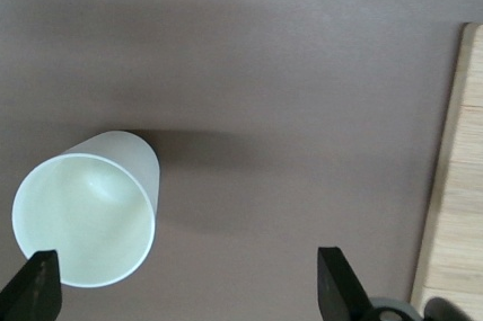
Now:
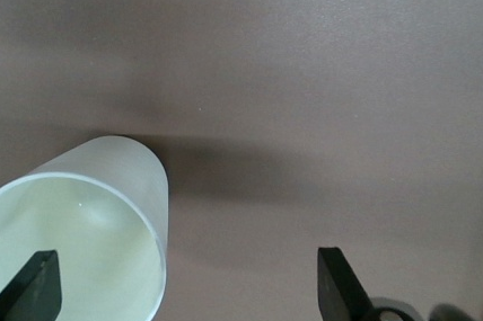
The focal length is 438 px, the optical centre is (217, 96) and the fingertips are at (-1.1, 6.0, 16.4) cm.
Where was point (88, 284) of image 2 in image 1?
[97, 241]
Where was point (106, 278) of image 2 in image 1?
[111, 237]
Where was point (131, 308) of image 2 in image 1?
[127, 256]
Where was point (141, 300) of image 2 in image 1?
[135, 251]
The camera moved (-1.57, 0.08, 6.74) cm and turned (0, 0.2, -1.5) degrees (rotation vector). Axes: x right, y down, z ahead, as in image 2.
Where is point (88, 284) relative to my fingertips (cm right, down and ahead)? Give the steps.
In image 1: (97, 241)
Lens distortion: small
Corrected for the turn = (97, 241) rotated by (0, -0.2, 1.5) degrees = (92, 238)
Shift in y = 238 - 284 = -46 px
Pixels from centre = 238 - 96 = 142 px
Depth = (focal length * move down - pixels from centre * move ahead) / shift = (438 * 0.08 - 142 * 6.74) / (-46) = (35.04 - 957.08) / (-46) = -922.04 / (-46) = 20.0 cm
Right of the camera = (x - centre x) * depth / focal length = (88 - 217) * 20.0 / 438 = -5.9 cm
Down from the camera = (y - centre y) * depth / focal length = (284 - 96) * 20.0 / 438 = 8.6 cm
From the fingertips = (right, down, depth) - fingertips = (-5.9, 8.6, 20.0) - (-1.1, 6.0, 16.4) = (-4.8, 2.6, 3.6) cm
If I closed now, would that point be between the fingertips? no
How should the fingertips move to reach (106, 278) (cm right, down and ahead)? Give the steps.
In image 1: (111, 237)
Lens distortion: small
Corrected for the turn = (111, 237) rotated by (0, -0.2, 1.5) degrees = (106, 234)
Shift in y = 234 - 278 = -44 px
Pixels from centre = 234 - 96 = 138 px
Depth = (focal length * move down - pixels from centre * move ahead) / shift = (438 * 0.08 - 138 * 6.74) / (-44) = (35.04 - 930.12) / (-44) = -895.08 / (-44) = 20.3 cm
Right of the camera = (x - centre x) * depth / focal length = (106 - 217) * 20.3 / 438 = -5.1 cm
Down from the camera = (y - centre y) * depth / focal length = (278 - 96) * 20.3 / 438 = 8.4 cm
From the fingertips = (right, down, depth) - fingertips = (-5.1, 8.4, 20.3) - (-1.1, 6.0, 16.4) = (-4.0, 2.4, 3.9) cm
If I closed now, would that point be between the fingertips? no
